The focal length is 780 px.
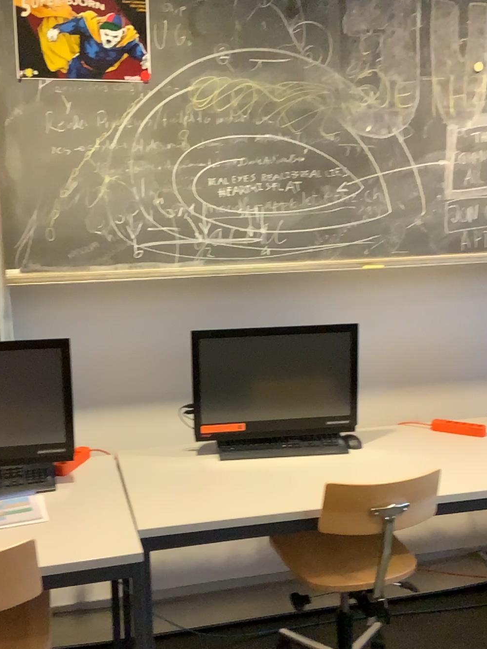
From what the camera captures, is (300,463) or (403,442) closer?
(300,463)

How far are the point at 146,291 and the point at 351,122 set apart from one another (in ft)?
3.15

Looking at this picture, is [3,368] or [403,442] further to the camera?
[403,442]

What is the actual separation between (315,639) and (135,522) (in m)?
0.96

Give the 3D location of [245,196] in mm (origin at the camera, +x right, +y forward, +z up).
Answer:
(6, 2708, 445)

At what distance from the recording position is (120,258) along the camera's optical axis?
8.61 feet

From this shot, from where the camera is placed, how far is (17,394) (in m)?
2.39

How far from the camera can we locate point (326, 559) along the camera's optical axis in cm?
240

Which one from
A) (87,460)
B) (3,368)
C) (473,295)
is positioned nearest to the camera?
(3,368)

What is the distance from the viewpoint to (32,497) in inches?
90.9

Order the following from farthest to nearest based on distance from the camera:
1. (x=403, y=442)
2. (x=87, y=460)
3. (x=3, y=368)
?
(x=403, y=442), (x=87, y=460), (x=3, y=368)

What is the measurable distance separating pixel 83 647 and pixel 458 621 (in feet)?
4.53

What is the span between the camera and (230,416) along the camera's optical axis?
2.68 meters

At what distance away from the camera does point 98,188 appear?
258cm

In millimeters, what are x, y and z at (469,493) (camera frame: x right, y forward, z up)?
(680, 2358, -509)

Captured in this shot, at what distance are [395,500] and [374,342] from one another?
42.3 inches

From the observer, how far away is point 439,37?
9.16 ft

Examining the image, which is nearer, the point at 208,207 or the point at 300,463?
the point at 300,463

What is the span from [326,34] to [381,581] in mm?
1815

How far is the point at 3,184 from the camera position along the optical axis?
2519 mm

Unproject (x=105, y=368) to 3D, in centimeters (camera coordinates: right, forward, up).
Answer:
(-52, 293, -17)

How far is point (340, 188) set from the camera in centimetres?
279

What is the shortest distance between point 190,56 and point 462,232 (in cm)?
118
